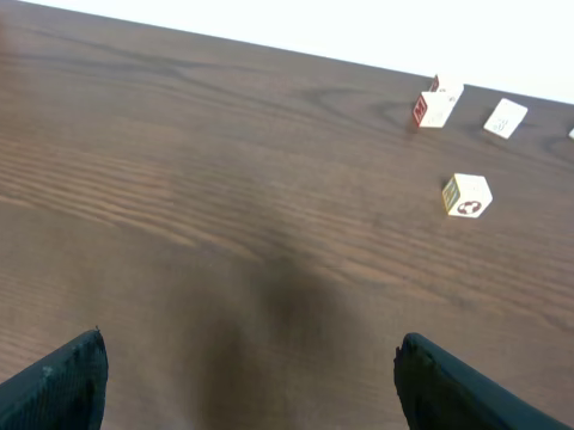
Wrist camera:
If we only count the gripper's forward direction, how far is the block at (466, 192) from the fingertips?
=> 266 mm
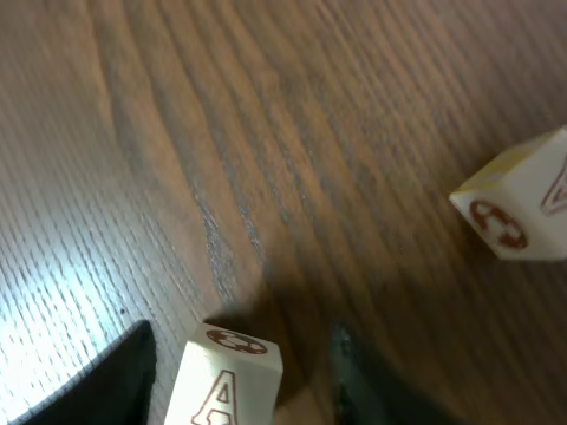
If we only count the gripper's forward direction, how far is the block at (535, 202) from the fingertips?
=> 35 mm
